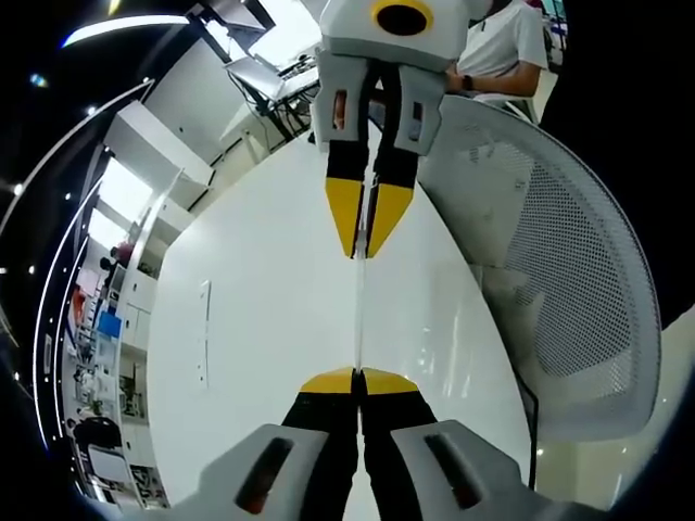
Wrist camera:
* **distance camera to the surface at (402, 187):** 13.5 centimetres
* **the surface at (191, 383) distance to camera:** 42.9 centimetres
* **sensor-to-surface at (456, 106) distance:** 23.3 centimetres
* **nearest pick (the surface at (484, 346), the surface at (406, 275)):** the surface at (484, 346)
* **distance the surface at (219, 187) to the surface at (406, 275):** 360.2 centimetres
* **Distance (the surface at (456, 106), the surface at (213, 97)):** 466.5 centimetres
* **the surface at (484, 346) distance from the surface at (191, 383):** 65.3 centimetres
